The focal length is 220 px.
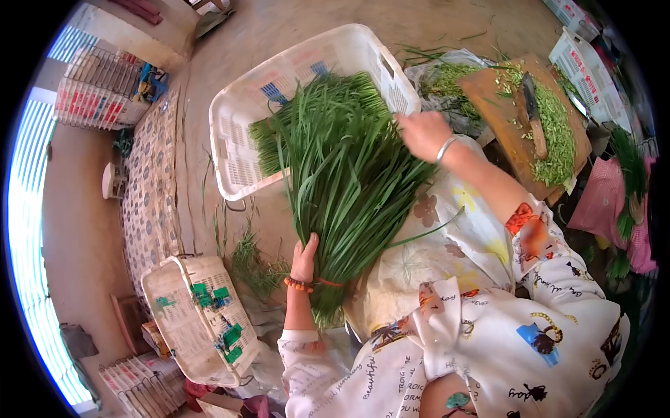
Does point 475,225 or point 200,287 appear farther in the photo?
point 200,287

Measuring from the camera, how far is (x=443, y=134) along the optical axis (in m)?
0.280

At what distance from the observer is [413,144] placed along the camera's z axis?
0.310 meters

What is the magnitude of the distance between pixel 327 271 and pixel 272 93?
0.801m

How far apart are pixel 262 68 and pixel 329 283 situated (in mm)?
762

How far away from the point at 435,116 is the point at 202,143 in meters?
1.428

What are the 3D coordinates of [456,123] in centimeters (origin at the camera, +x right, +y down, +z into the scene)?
(48.6, -36.2, 72.8)

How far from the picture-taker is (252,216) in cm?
105.4

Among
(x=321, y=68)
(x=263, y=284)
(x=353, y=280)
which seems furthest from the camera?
(x=263, y=284)

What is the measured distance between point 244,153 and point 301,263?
659mm

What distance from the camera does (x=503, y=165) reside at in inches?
27.97

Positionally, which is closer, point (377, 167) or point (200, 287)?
point (377, 167)

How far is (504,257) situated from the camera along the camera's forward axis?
0.302m

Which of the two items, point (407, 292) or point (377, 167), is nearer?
point (407, 292)

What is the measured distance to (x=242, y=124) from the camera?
879 mm

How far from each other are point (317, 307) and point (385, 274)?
0.158 meters

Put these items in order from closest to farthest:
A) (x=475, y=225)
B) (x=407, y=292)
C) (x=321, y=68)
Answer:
(x=407, y=292), (x=475, y=225), (x=321, y=68)

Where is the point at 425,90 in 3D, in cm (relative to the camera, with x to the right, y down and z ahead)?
(40.4, -56.4, 81.3)

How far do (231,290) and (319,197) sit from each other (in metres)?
1.006

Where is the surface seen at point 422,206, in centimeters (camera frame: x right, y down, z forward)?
(17.7, -1.1, 42.1)

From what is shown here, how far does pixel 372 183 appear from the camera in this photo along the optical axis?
1.245ft

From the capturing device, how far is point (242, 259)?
106.1 cm

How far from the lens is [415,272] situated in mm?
342
